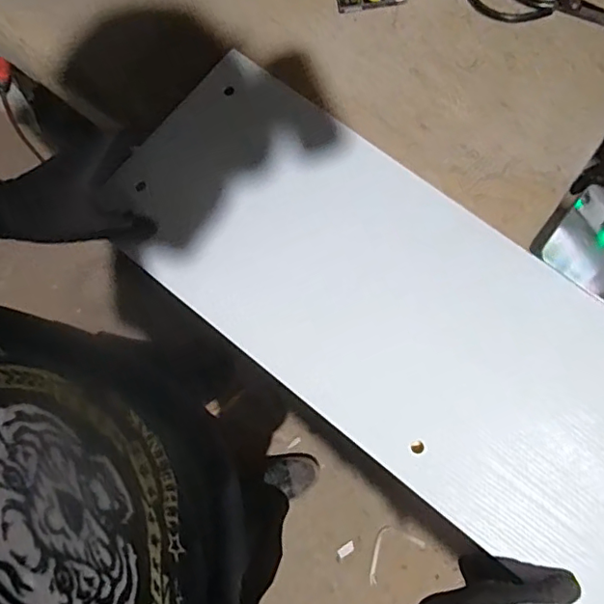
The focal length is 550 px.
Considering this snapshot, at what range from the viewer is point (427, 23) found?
0.62 m

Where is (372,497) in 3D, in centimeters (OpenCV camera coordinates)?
(18.3, 49.2, 139.8)

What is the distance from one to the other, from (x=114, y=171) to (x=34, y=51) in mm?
240

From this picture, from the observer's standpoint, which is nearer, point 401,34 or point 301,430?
point 401,34

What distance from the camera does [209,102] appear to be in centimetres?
59.5

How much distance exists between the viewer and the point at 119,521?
0.31m

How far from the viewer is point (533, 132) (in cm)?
57.3

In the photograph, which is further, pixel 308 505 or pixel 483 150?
pixel 308 505

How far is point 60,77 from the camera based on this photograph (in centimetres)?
67.0

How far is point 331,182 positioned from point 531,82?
25.6 centimetres

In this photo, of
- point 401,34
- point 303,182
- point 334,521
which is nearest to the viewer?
point 303,182

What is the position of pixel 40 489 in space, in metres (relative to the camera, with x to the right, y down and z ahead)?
(-0.125, 0.089, 0.272)

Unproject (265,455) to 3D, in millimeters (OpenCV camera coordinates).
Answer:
(-90, 396, 1438)

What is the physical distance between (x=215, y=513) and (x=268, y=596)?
1036 millimetres

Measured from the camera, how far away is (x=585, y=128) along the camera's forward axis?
566mm

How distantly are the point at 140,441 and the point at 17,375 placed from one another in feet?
0.35

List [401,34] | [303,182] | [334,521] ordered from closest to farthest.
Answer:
[303,182] → [401,34] → [334,521]

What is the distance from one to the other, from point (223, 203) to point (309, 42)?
227 mm

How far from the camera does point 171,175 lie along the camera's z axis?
58.6cm

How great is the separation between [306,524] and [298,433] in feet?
0.74

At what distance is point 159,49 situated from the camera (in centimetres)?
65.5

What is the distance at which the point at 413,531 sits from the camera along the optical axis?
1357 mm

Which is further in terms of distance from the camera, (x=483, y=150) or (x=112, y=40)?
(x=112, y=40)
